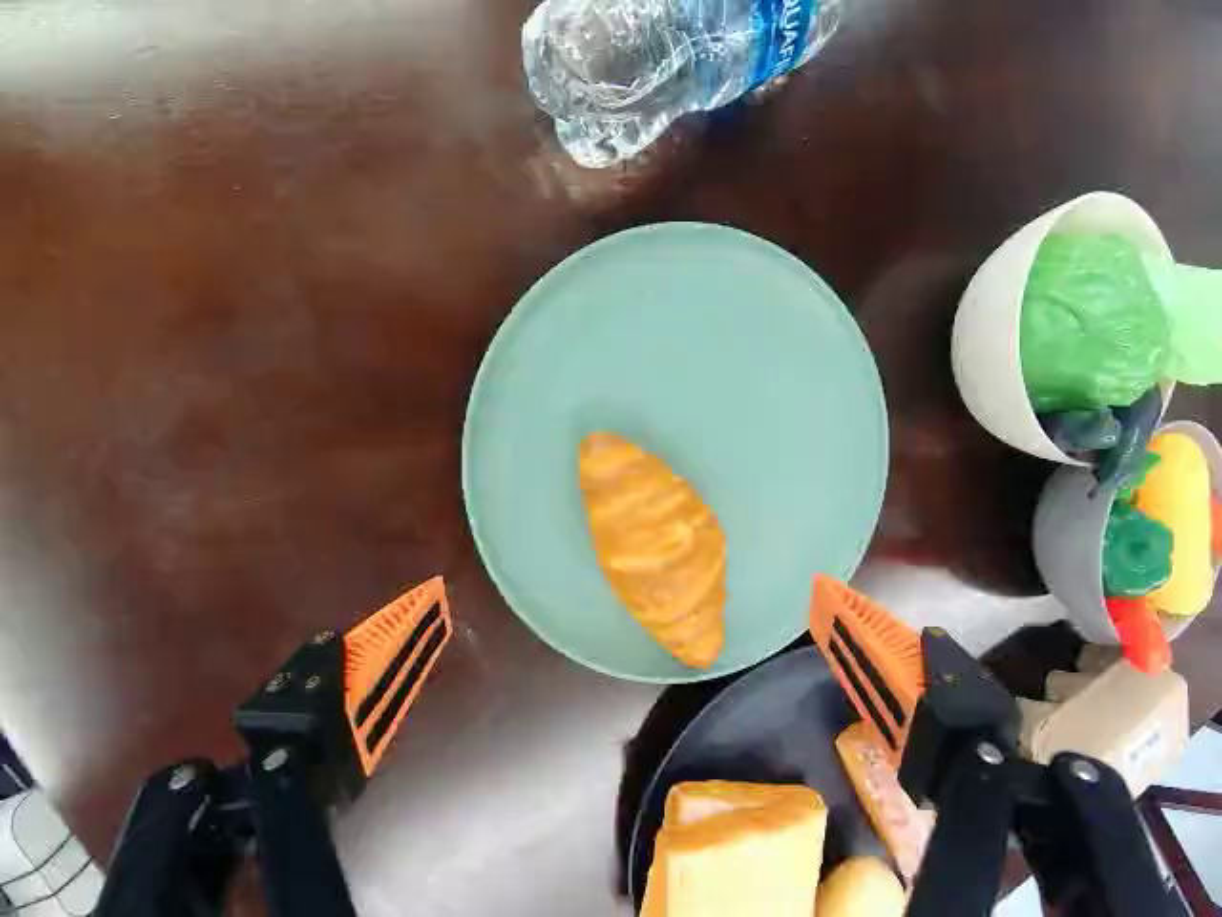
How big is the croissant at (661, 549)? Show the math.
Physical size ~ 12.9 cm
Endpoints: (583, 444), (722, 630)
Apparent size = sqrt((722 - 583)**2 + (630 - 444)**2) = 232 px
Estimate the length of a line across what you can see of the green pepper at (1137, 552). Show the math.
Physical size ~ 5.6 cm
Endpoints: (1137, 511), (1137, 595)
Apparent size = 595 - 511 = 84 px
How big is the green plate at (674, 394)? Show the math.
Physical size ~ 25.3 cm
Endpoints: (674, 224), (674, 681)
Apparent size = 681 - 224 = 457 px
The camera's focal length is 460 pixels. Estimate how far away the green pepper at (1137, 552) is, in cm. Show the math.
Distance from the camera = focal length * physical size / apparent size = 460 * 5.6 / 84 = 30.7 cm
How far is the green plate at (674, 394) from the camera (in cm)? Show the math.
Distance from the camera = focal length * physical size / apparent size = 460 * 25.3 / 457 = 25.5 cm
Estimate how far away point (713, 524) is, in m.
0.239
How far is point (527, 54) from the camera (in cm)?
19.6
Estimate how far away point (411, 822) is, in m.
0.250
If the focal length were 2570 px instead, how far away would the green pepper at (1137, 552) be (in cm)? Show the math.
Distance from the camera = focal length * physical size / apparent size = 2570 * 5.6 / 84 = 171.3 cm
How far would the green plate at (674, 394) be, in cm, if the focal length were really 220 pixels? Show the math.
Distance from the camera = focal length * physical size / apparent size = 220 * 25.3 / 457 = 12.2 cm
